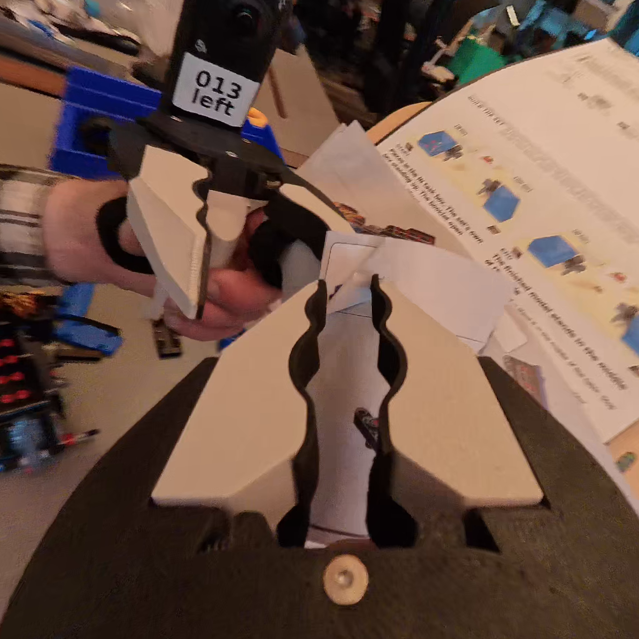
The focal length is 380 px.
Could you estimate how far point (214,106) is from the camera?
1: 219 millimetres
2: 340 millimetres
1
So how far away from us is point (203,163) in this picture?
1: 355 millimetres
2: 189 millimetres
2
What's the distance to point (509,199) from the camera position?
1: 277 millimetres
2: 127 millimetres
1
